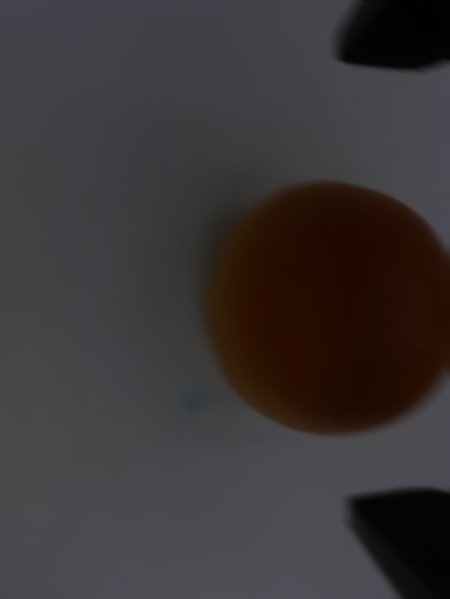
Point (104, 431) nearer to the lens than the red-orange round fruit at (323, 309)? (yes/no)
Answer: No
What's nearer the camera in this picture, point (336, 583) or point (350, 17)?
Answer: Point (350, 17)
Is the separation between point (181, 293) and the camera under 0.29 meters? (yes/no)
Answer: Yes
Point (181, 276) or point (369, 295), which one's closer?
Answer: Point (369, 295)
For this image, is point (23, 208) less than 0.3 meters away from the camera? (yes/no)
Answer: Yes
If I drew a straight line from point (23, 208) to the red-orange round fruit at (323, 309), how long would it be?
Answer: Around 0.082 meters
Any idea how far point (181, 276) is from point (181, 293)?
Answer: Around 0.005 meters
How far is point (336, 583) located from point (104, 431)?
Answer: Around 0.087 meters
